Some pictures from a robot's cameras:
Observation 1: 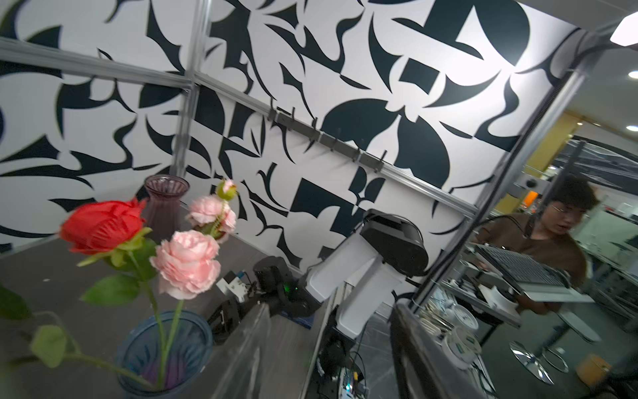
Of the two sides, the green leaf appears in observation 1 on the left.
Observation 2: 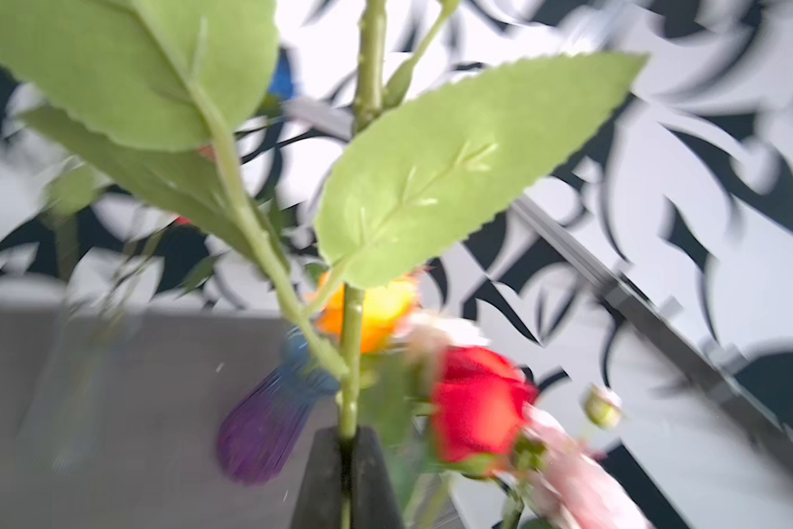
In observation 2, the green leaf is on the right.
